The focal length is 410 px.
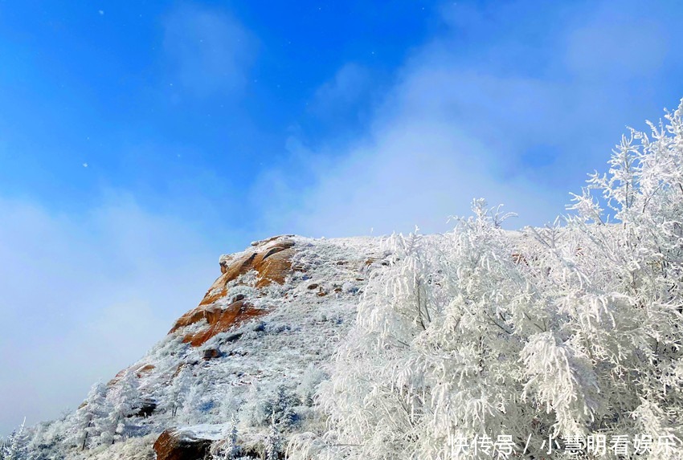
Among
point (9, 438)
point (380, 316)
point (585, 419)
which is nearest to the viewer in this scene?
point (585, 419)

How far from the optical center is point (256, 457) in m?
11.7

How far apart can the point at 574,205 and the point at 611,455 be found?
129 inches

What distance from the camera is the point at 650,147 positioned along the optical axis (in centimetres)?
581

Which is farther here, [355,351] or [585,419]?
[355,351]

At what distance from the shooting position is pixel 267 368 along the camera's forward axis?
2223 centimetres

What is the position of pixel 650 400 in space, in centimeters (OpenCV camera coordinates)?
(375, 207, 495)

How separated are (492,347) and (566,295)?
3.84 feet

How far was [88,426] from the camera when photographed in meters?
16.6

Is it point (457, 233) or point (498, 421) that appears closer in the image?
point (498, 421)

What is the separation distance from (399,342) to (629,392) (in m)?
3.09

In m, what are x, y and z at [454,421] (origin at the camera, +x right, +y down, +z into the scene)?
(1.41, 2.39, 5.09)

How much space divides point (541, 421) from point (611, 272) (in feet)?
7.68

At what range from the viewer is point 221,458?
10.7 meters

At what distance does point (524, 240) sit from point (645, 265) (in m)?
1.82

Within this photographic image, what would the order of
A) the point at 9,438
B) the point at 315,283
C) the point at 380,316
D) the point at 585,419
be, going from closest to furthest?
the point at 585,419, the point at 380,316, the point at 9,438, the point at 315,283

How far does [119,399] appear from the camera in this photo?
16.8 m

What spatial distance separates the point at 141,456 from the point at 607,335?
1379 centimetres

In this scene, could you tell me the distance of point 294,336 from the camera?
26172 mm

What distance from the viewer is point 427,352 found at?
19.4 ft

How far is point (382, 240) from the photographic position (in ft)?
21.1

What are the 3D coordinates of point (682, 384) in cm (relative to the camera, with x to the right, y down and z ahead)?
(416, 189, 497)

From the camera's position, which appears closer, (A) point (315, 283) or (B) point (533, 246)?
(B) point (533, 246)
